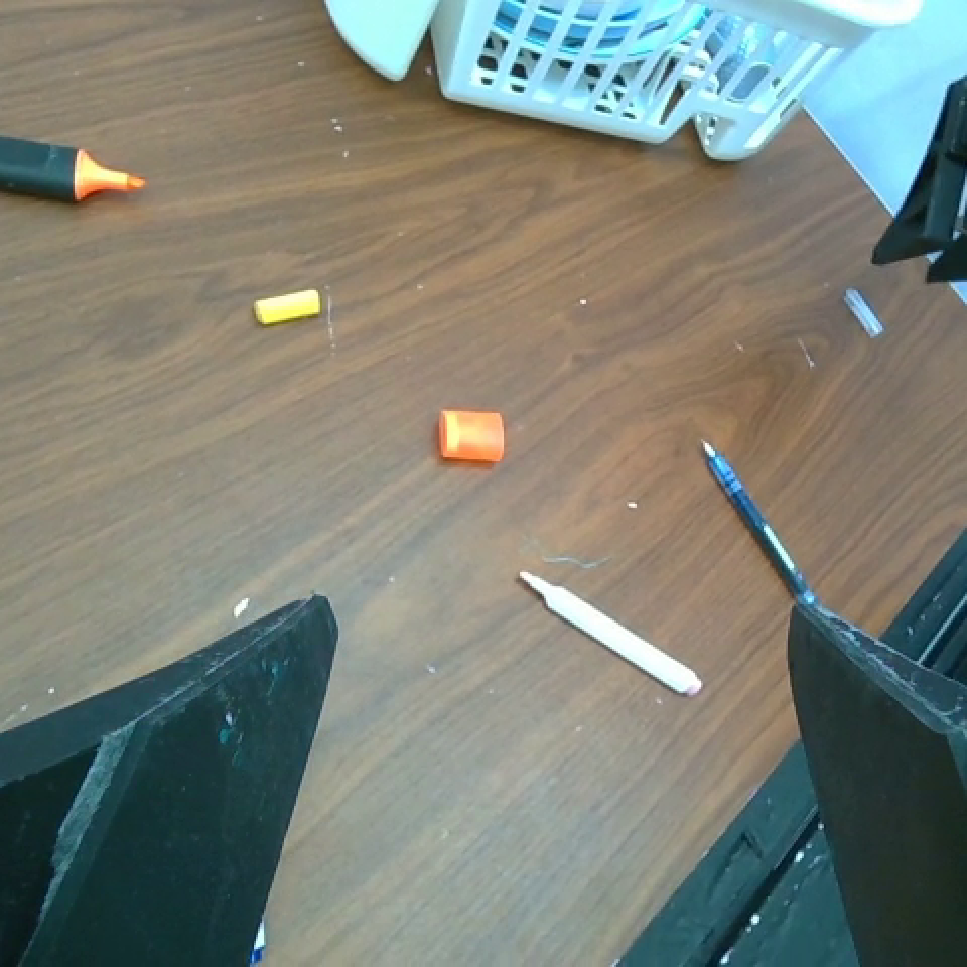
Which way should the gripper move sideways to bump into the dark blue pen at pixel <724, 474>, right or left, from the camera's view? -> Right.
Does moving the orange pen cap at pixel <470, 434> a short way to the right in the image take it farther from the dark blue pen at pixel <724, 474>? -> No.
